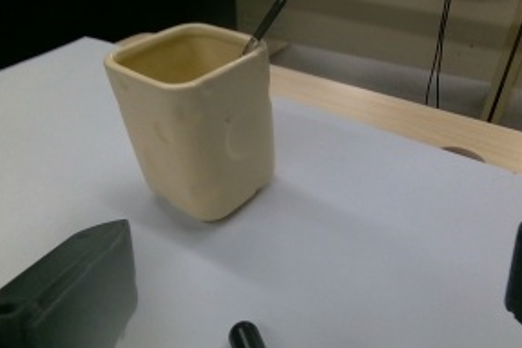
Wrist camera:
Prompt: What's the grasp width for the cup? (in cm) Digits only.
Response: 9.8

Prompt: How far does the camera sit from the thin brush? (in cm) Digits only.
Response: 23.4

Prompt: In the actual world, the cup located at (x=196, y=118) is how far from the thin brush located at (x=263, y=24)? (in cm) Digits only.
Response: 7.1

